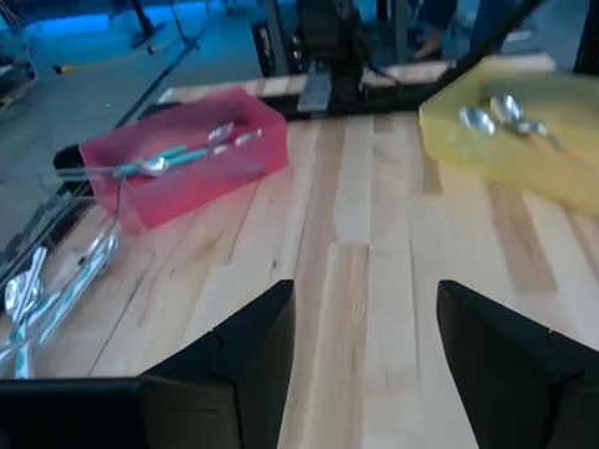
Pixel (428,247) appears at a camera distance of 0.42m.
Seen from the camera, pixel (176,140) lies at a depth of 0.67m.
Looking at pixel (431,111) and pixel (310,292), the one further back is pixel (431,111).
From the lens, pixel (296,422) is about 0.31m away.
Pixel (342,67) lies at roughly 0.64m from the camera.
